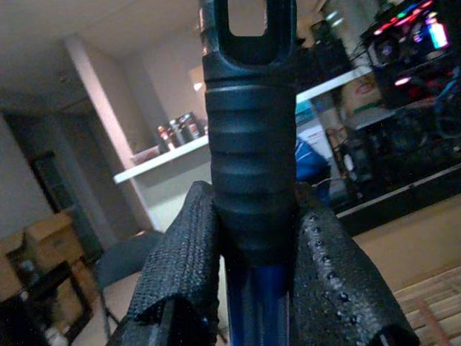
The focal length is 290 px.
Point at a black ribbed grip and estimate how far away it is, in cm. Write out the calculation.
Position in the image: (250, 96)
Opposite edges: (209, 132), (294, 132)
Apparent size = 294 − 209 = 85 px
True size ≈ 2.1 cm
Depth = focal length × true size ÷ apparent size = 290 × 2.1 ÷ 85 = 7.2 cm
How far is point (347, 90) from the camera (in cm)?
114.9
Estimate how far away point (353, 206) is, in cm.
71.7
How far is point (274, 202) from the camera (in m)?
0.072
